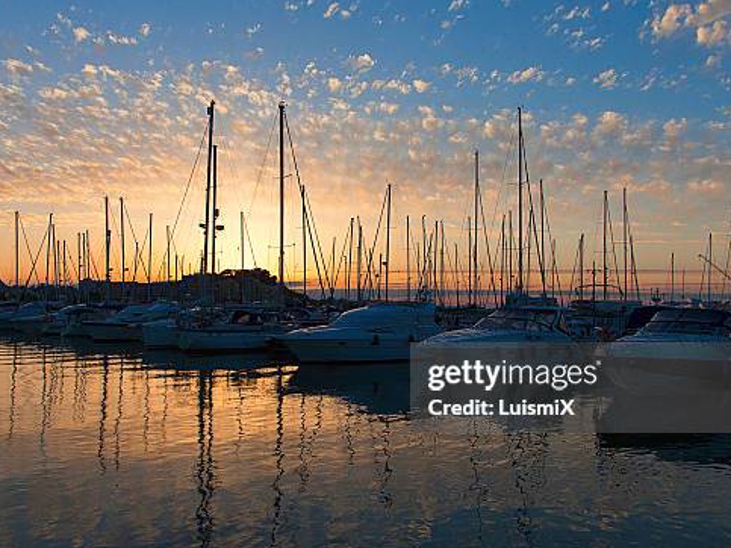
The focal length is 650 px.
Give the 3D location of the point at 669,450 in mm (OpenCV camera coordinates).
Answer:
(6127, 3570, 13523)

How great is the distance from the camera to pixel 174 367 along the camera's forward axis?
27994 millimetres

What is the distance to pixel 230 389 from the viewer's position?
2137 centimetres

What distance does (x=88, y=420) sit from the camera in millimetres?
15661

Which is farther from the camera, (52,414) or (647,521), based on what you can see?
(52,414)

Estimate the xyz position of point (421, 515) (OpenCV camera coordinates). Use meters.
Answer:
(0.78, 3.40, 9.19)

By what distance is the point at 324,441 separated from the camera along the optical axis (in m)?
13.8

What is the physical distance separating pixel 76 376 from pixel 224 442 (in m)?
13.6

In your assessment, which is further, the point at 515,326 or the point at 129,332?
the point at 129,332

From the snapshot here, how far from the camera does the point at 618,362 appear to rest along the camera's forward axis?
17.8 m

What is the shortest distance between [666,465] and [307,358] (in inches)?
690

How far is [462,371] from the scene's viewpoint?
2401 cm

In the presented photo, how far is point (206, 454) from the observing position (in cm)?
1248

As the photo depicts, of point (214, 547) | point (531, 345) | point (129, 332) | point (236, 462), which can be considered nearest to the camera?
point (214, 547)

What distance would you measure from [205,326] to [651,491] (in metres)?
27.1

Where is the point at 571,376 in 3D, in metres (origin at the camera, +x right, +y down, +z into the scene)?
(7.75, 3.87, 25.11)

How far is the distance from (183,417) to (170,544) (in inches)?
343

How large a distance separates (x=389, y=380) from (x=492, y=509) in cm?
1458

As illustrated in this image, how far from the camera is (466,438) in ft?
47.9

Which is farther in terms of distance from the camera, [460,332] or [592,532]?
[460,332]

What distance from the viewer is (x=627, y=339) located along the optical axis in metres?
19.1

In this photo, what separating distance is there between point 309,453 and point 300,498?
288 centimetres

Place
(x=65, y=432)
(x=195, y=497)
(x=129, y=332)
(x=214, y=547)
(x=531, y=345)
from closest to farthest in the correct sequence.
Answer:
(x=214, y=547), (x=195, y=497), (x=65, y=432), (x=531, y=345), (x=129, y=332)
